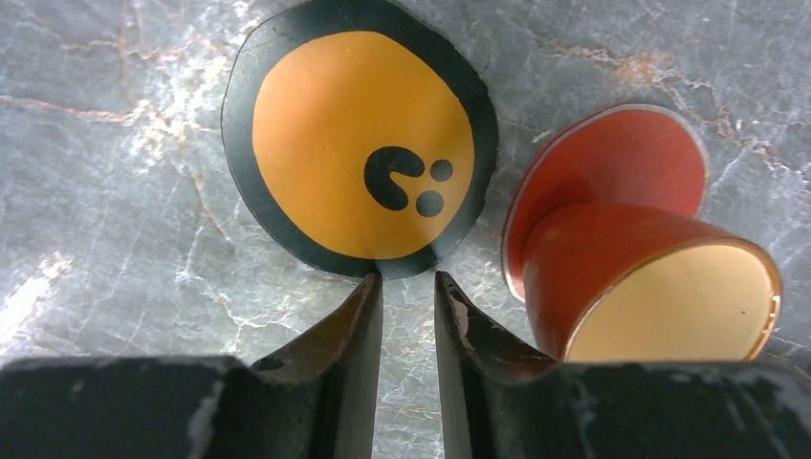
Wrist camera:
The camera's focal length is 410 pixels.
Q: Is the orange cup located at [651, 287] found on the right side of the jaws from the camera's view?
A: Yes.
